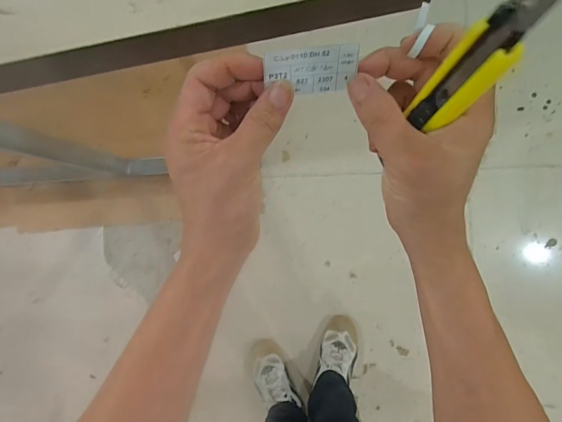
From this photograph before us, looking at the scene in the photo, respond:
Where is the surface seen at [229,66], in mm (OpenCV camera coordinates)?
(-33, -93, 234)

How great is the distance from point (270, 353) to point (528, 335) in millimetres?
717

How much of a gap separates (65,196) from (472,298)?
1.195m

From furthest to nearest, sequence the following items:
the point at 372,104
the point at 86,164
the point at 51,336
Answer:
the point at 51,336
the point at 86,164
the point at 372,104

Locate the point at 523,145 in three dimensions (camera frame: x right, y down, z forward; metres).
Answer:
(0.682, -0.184, 1.018)

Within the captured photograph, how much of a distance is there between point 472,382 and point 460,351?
0.074 ft

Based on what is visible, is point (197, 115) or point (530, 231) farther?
point (530, 231)

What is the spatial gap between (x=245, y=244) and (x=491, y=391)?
0.198 meters

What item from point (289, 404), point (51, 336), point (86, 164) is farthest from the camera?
point (51, 336)

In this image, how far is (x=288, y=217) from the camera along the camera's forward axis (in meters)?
1.063

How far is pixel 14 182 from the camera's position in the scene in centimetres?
110.5

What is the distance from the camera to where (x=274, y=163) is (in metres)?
1.054

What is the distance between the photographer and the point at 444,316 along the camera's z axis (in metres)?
0.256

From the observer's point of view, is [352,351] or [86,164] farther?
[352,351]

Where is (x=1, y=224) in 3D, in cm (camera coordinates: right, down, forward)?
(-88.6, 4.3, 114.8)

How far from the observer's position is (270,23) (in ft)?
0.845

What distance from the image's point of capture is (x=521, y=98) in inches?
40.22

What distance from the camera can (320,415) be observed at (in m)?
0.816

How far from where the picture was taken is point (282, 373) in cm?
100.6

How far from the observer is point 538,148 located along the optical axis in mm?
1011

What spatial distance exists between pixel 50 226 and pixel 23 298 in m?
0.234

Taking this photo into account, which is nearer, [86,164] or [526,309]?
[86,164]

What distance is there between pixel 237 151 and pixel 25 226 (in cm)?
121.8
